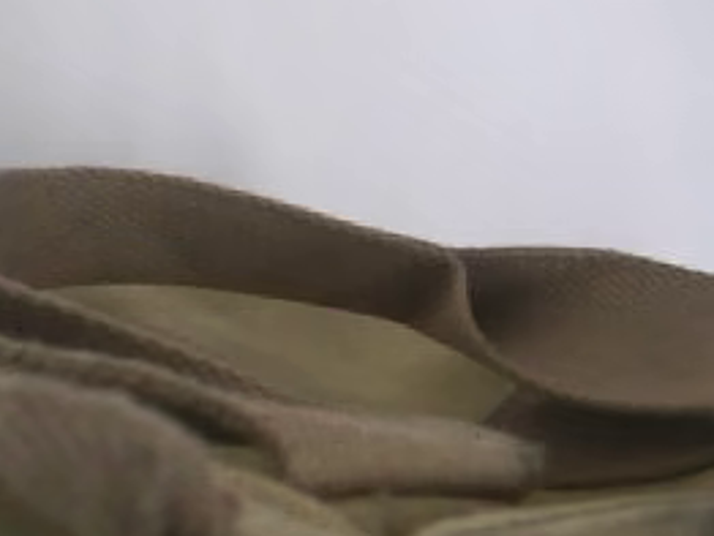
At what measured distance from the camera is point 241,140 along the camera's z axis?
380mm

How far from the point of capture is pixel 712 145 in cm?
60.8

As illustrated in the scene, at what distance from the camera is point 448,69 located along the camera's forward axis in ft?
1.509

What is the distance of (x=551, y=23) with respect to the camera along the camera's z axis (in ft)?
1.681

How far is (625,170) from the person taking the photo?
1.792 ft

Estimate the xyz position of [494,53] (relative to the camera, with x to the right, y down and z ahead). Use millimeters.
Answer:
(49, -77, 482)

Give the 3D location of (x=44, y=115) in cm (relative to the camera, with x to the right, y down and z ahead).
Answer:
(-7.6, -3.7, 32.9)

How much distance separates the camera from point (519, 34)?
1.626ft

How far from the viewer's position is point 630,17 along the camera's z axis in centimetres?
56.1

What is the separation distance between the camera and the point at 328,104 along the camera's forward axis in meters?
0.411

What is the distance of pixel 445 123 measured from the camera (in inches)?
17.96
